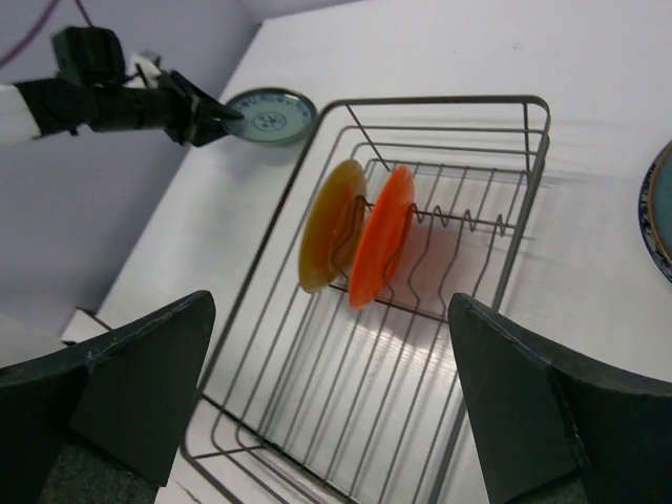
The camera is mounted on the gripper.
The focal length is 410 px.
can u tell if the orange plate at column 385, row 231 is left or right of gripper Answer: right
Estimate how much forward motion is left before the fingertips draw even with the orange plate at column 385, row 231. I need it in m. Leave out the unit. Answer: 0.160
